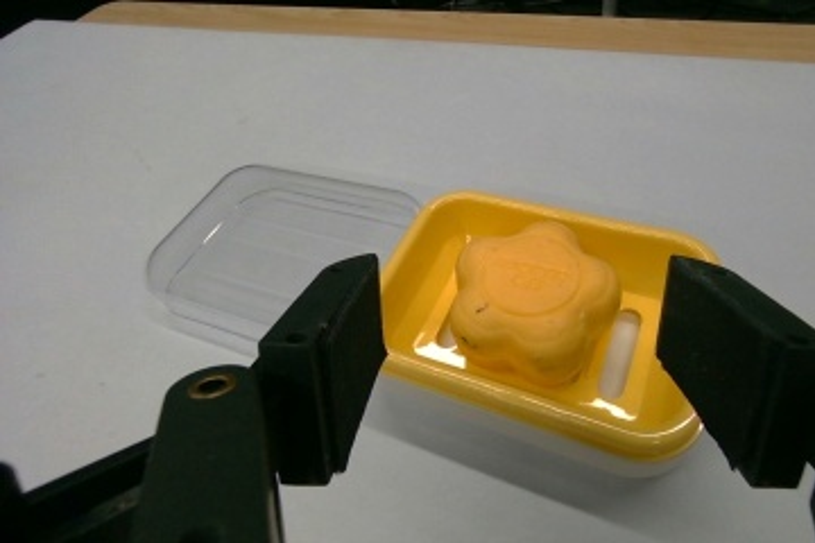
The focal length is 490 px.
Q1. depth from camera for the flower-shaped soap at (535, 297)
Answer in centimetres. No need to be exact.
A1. Estimated at 17 cm.

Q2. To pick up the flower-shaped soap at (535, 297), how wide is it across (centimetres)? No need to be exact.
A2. I'd estimate 6 cm.

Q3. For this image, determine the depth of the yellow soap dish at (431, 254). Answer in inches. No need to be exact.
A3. Approximately 9 in.

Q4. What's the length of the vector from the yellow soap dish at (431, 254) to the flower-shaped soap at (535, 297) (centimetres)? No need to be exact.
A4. It comes to 7 cm.

